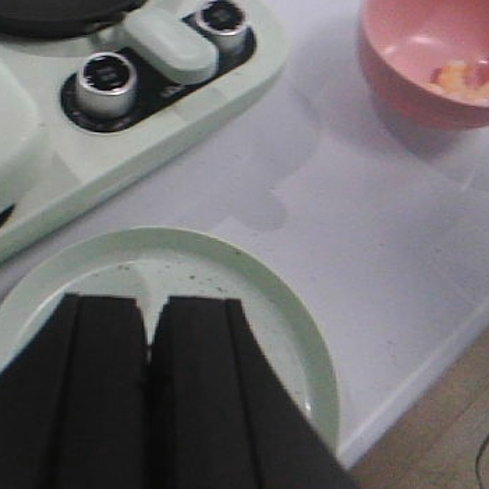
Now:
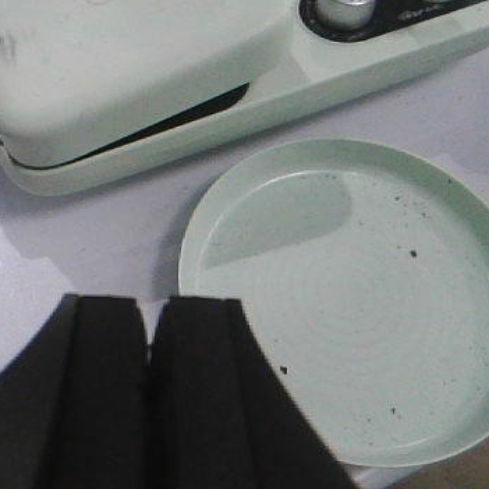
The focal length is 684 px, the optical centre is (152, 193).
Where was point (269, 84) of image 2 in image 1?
[38, 195]
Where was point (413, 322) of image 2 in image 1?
hidden
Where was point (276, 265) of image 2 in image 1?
hidden
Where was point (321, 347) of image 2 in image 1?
hidden
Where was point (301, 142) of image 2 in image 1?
[87, 241]
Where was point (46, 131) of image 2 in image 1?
out of view
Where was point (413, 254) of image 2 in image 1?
hidden
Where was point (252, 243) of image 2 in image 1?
hidden
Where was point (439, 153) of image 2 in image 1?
[226, 220]
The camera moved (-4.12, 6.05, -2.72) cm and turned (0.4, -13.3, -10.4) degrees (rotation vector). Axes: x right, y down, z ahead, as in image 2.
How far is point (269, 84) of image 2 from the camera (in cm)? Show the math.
In image 1: (38, 195)
Lens distortion: small
With the camera's turn undone = (38, 195) rotated by (-0.4, 13.3, 10.4) degrees = (198, 194)
Shift in y = 194 - 84 = 110 px
Pixels from centre = 194 - 193 = 1 px
Depth = (focal length * move down - pixels from centre * move ahead) / shift = (684 * 6.05 - 1 * (-2.72)) / 110 = (4138.2 - (-2.72)) / 110 = 4140.92 / 110 = 37.6 cm
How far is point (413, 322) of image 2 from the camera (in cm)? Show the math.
In image 1: hidden, so can't triangulate
Depth ~ 36.9 cm
